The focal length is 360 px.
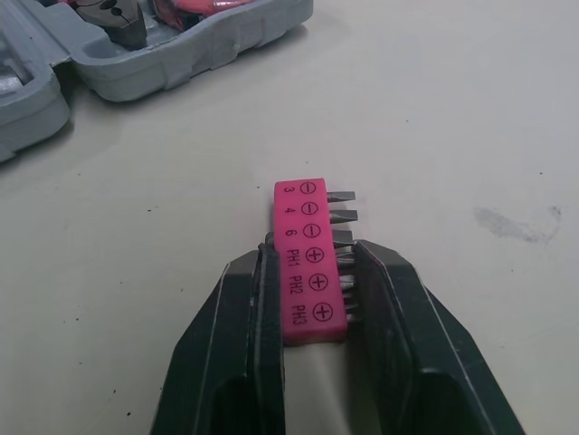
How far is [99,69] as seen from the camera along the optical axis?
13.0 cm

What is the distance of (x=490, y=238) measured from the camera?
0.10 meters

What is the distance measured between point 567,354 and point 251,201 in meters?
0.09

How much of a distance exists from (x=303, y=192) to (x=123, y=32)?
0.12 m

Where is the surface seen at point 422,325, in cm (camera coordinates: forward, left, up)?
(6.2, -2.4, -1.9)

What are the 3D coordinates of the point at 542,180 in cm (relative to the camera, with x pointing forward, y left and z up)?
(11.3, -8.2, 1.2)

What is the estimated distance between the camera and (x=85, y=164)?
127mm

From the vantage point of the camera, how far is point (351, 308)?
3.54 inches

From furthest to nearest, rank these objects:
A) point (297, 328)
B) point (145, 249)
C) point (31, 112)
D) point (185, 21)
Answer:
1. point (185, 21)
2. point (31, 112)
3. point (145, 249)
4. point (297, 328)

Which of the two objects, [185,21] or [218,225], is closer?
[218,225]

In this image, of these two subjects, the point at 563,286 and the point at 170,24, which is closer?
the point at 563,286

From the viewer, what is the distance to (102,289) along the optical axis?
97 millimetres

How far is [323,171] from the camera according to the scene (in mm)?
119

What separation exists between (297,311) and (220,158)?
66mm

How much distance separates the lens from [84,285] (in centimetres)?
9.8

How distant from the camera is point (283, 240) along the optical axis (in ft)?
0.31

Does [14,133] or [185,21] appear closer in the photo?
[14,133]

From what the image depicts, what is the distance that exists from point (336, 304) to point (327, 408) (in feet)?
0.08

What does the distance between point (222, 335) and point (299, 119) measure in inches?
3.80

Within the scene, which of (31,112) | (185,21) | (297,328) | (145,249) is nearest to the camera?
(297,328)

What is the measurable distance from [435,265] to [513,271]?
0.067 feet

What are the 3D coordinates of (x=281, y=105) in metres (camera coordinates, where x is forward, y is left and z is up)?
(0.142, 0.003, 0.045)

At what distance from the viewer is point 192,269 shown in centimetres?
9.9
